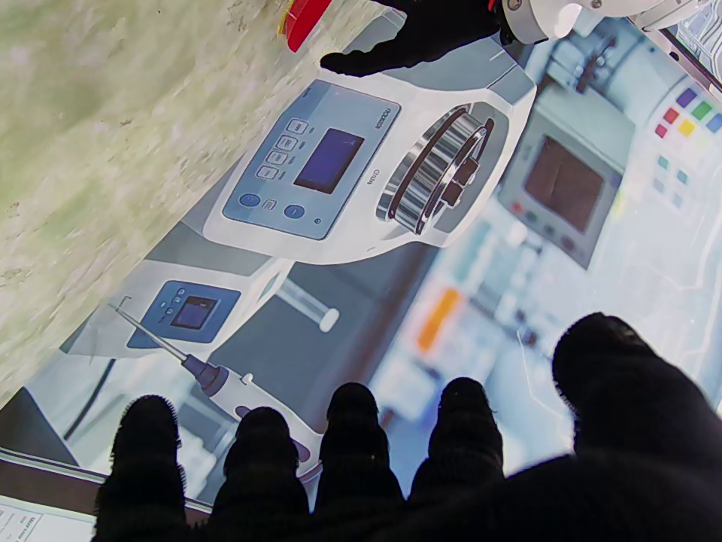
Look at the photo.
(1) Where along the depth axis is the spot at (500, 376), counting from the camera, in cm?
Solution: 68.0 cm
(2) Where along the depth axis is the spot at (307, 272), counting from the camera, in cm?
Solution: 62.6 cm
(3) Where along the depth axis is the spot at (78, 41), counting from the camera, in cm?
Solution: 18.6 cm
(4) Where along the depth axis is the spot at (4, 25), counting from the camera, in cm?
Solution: 14.9 cm
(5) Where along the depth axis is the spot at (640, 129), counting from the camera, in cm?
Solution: 100.4 cm
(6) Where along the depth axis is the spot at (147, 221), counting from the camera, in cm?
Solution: 43.7 cm
